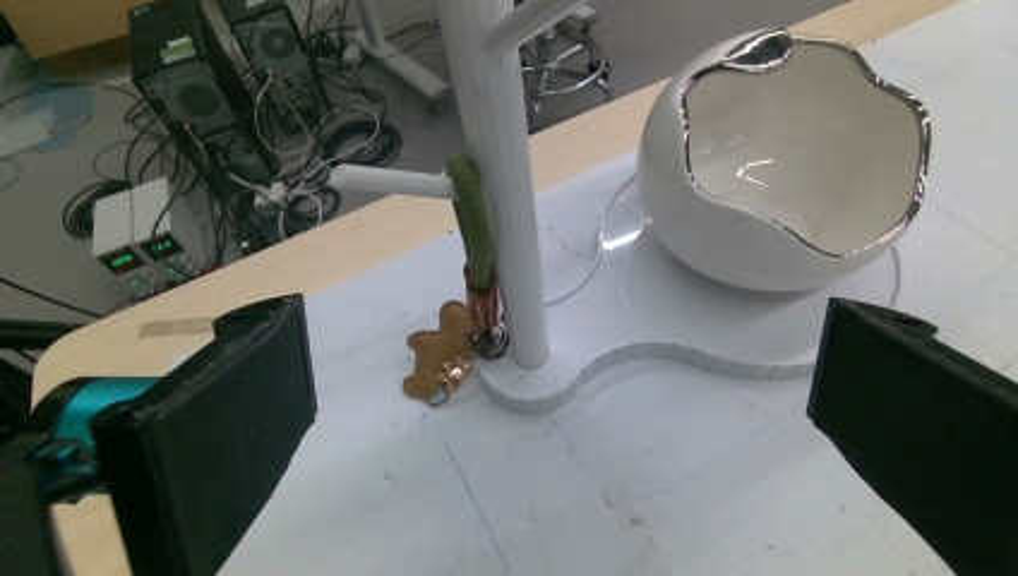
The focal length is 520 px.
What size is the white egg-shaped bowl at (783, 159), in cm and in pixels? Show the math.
True span ~ 13.3 cm
Edges: (643, 140), (923, 185)
Apparent span = sqrt((923 - 643)**2 + (185 - 140)**2) = 284 px
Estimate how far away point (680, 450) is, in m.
0.26
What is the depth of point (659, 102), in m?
0.26
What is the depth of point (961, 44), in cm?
42.5
